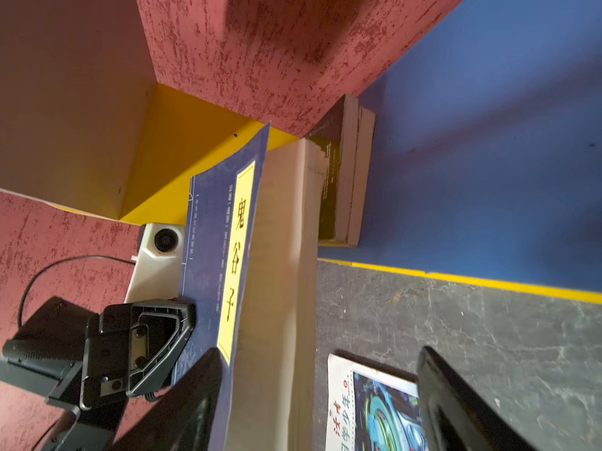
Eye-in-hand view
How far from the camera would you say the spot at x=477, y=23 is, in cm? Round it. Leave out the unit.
17

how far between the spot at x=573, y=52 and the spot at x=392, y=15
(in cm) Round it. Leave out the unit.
32

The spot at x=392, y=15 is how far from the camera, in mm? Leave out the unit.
360

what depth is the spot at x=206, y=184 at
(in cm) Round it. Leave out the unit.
19

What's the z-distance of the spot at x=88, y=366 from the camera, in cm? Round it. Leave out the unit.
20

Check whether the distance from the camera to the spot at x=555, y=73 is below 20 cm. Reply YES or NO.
YES

